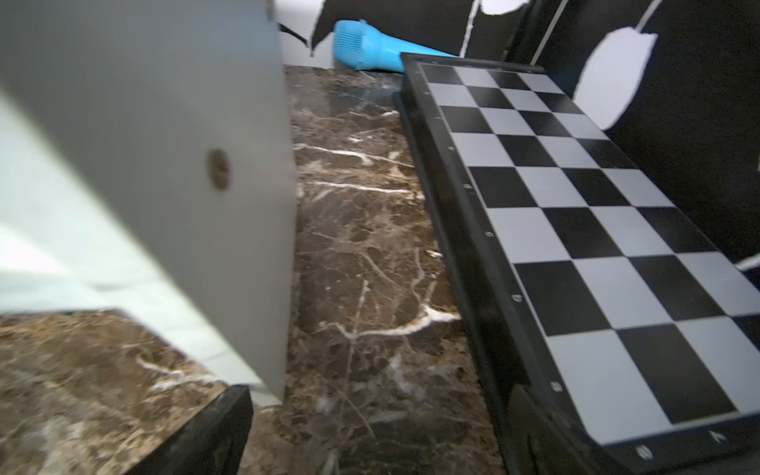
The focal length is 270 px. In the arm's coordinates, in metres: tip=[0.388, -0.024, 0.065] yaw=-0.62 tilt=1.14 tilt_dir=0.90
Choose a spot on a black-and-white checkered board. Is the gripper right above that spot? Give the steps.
Black-and-white checkered board: pixel (645, 307)
Spot straight below the gripper: (375, 419)
Gap right in the picture ≈ 0.143 m
Gap up in the picture ≈ 0.046 m
Picture right, in the arm's axes = (cos(yaw), sin(yaw)) = (cos(-0.62), sin(-0.62)) = (0.814, -0.581)
Picture up, in the arm's axes = (-sin(yaw), cos(yaw)) = (0.581, 0.814)
Move = gap right × picture right + gap up × picture up = 0.143 × (0.814, -0.581) + 0.046 × (0.581, 0.814) = (0.143, -0.046) m
Target = tip + move = (0.388, -0.024) + (0.143, -0.046) = (0.531, -0.070) m
Length of the move = √(0.143² + (-0.046)²) = 0.150 m
Lined up (within 0.02 m)? 0.150 ≥ 0.02, so no
